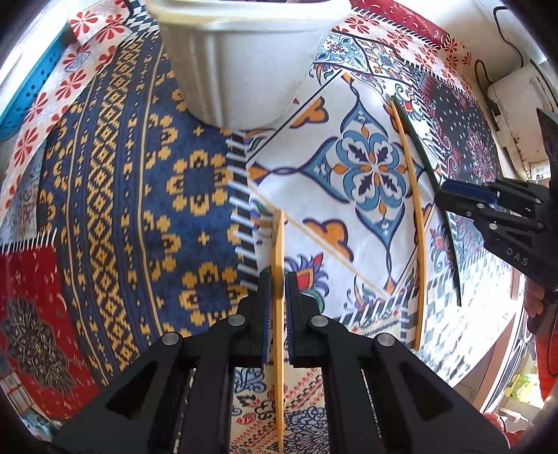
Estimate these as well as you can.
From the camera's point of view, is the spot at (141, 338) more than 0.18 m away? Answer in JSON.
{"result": false}
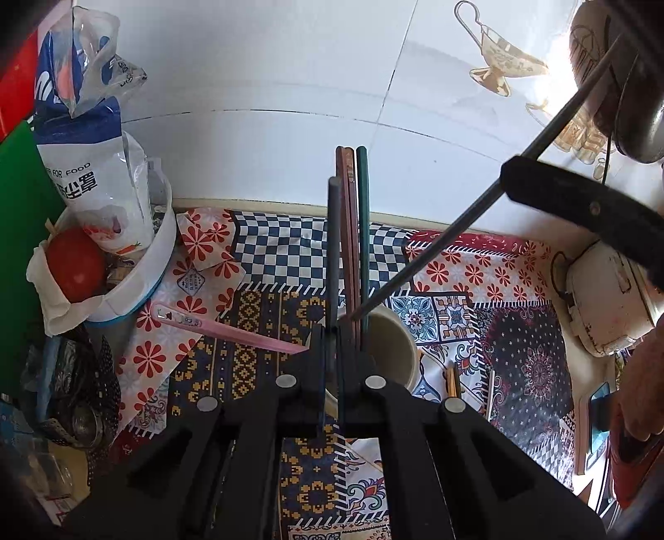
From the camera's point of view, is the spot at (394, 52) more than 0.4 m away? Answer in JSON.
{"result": false}
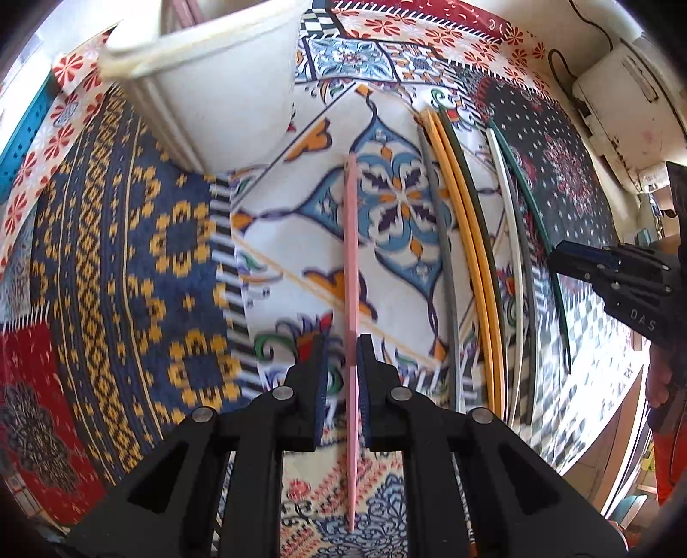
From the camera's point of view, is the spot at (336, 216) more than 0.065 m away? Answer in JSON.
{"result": true}
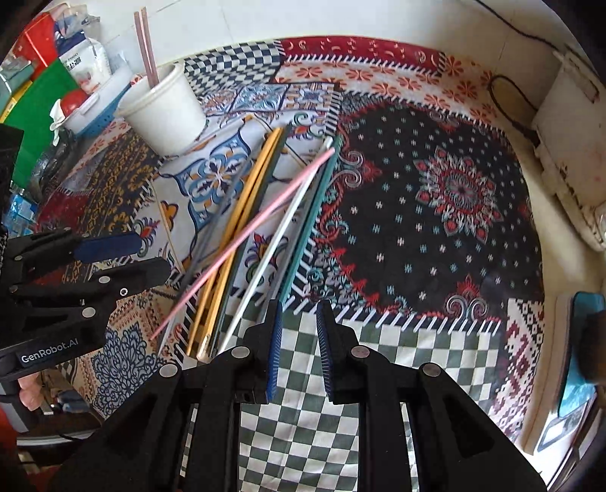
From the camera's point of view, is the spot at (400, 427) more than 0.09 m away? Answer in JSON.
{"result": false}
